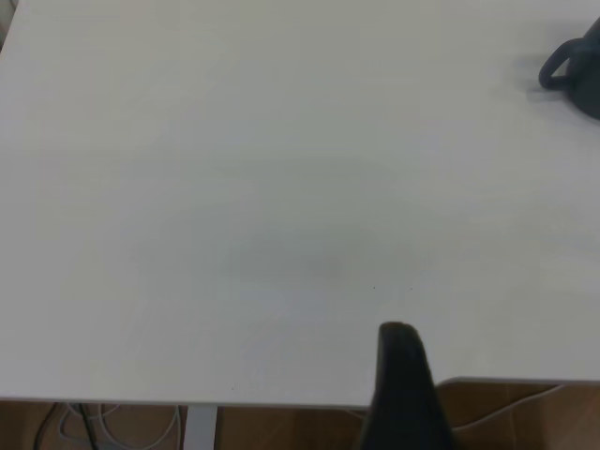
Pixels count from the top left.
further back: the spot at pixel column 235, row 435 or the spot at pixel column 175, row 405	spot at pixel column 235, row 435
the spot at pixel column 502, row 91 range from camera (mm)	575
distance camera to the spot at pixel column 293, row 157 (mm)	538
